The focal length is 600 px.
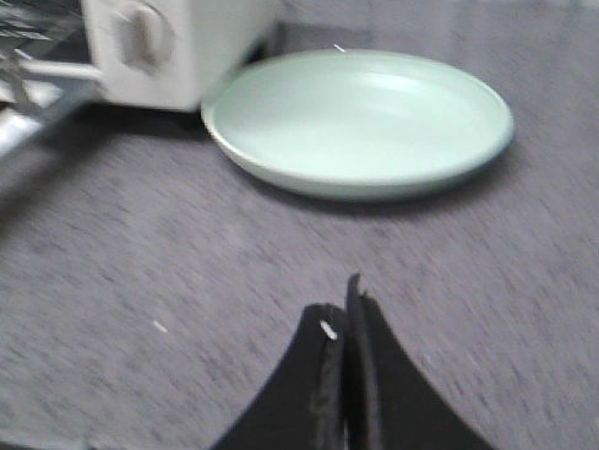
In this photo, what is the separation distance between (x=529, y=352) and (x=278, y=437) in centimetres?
20.7

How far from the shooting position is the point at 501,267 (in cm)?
29.7

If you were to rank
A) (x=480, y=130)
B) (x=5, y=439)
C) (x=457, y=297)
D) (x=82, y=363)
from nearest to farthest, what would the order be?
(x=5, y=439) → (x=82, y=363) → (x=457, y=297) → (x=480, y=130)

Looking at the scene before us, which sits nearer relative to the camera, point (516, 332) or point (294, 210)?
point (516, 332)

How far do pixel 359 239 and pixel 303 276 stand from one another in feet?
0.135

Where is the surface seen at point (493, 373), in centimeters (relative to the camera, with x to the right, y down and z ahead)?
(7.8, 5.9, 24.5)

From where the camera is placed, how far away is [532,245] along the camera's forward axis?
31.1cm

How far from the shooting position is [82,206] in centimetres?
34.5

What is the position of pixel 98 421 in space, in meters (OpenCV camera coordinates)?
(-0.073, 0.071, 0.232)

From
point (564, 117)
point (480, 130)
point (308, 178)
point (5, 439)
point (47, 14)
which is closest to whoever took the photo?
point (5, 439)

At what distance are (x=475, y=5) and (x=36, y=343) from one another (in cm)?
59.3

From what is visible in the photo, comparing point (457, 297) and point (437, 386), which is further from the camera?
point (457, 297)

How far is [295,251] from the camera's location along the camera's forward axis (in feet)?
1.014

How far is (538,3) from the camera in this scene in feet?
2.213

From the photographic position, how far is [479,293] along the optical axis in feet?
0.926

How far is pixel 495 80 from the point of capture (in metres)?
0.491

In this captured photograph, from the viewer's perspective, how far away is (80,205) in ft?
1.135

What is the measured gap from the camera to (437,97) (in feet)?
1.429

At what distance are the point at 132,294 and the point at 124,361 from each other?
3.9 cm

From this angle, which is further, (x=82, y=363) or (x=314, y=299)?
(x=314, y=299)

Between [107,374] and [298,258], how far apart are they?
0.103 metres

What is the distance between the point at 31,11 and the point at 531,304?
0.486m

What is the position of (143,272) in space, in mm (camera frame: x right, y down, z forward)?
(-75, 23, 299)
